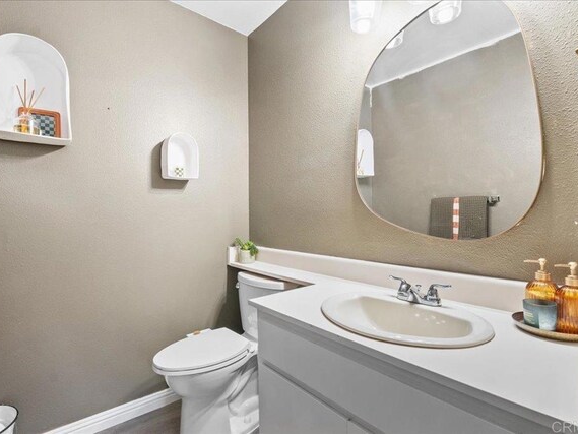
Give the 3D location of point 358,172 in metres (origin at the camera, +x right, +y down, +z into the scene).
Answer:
(0.33, -0.22, 1.44)

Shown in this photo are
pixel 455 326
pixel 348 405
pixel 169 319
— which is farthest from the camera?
pixel 169 319

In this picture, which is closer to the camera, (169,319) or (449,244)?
(449,244)

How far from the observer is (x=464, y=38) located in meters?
1.10

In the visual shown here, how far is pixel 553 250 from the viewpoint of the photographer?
3.06 feet

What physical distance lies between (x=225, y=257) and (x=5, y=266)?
1132 mm

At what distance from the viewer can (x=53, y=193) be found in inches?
55.9

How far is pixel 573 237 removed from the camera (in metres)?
0.90

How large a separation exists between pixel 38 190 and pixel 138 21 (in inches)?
43.7

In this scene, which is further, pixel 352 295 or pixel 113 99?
pixel 113 99

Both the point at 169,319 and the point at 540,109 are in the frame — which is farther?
the point at 169,319

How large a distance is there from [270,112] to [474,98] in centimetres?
123

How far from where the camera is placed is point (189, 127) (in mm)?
1877

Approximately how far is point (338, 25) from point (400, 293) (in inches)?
53.4

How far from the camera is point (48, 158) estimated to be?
4.60 feet

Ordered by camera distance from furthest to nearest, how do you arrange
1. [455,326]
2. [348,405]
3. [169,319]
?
[169,319] → [455,326] → [348,405]

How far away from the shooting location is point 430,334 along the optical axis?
101cm

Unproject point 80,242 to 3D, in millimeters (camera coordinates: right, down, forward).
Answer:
(-1091, 133, 1499)

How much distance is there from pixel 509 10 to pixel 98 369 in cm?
238

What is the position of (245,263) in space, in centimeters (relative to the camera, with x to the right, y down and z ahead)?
(-30, 31, 197)

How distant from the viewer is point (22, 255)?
1345mm

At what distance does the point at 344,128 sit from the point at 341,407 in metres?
1.21

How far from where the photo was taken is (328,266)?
1.55 meters
